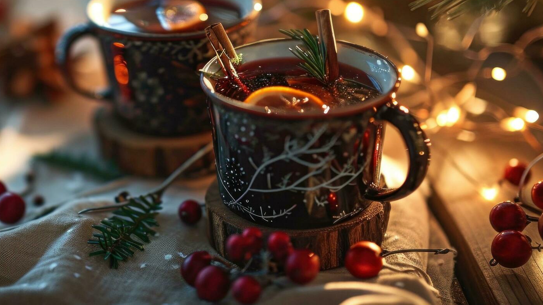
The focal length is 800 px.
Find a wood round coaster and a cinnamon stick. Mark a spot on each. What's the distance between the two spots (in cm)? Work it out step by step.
Wood round coaster: at (302, 238), depth ≈ 40.6 cm
Cinnamon stick: at (328, 44), depth ≈ 41.9 cm
Gap in the image plane ≈ 10.1 cm
Depth gap = 41.9 - 40.6 = 1.3 cm
Straight-line distance = √(gap in the image plane² + depth gap²) = √(10.1² + 1.3²) = 10.2 cm
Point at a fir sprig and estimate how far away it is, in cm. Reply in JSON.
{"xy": [80, 164], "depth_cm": 55.2}
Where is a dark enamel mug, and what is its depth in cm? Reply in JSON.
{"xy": [311, 147], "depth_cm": 38.1}
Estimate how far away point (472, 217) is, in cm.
47.0
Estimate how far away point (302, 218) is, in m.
0.406
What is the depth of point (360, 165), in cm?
39.6
